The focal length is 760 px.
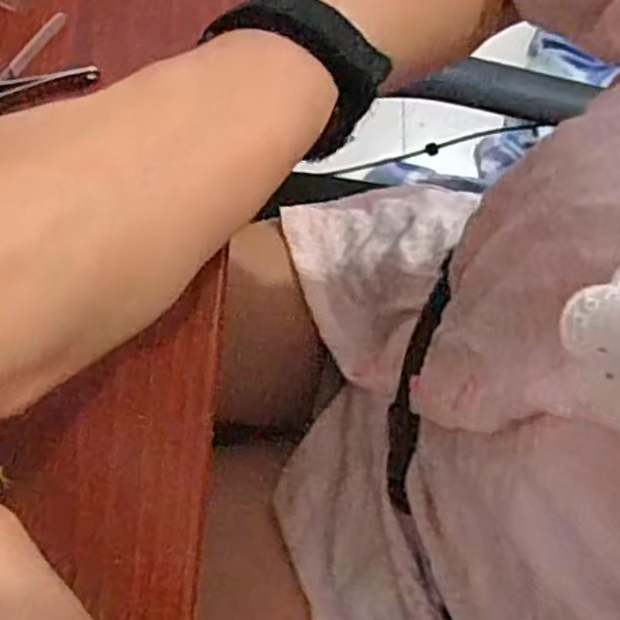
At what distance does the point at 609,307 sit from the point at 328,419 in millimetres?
345

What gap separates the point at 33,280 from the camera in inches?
6.12

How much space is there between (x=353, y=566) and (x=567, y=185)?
325 millimetres

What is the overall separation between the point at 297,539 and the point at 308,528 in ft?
0.049

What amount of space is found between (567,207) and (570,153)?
0.069ft

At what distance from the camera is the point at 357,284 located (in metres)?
0.551

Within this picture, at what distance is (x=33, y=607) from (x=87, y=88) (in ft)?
0.856

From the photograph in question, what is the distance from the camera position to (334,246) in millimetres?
596

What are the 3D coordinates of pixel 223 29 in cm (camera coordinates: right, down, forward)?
(-2.7, -9.1, 23.5)

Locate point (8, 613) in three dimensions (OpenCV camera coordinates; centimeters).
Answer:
(-6.2, 6.1, 16.0)

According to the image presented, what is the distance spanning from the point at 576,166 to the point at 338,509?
0.320 m

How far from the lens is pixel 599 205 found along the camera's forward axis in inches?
10.37

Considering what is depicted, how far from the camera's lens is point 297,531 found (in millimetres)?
564

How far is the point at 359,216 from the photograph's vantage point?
608mm

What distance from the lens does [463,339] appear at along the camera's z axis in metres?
0.387

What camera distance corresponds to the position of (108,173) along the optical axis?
173mm

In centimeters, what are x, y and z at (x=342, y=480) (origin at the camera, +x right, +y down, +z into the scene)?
(1.5, 10.4, 53.2)

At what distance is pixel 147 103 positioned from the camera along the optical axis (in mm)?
192
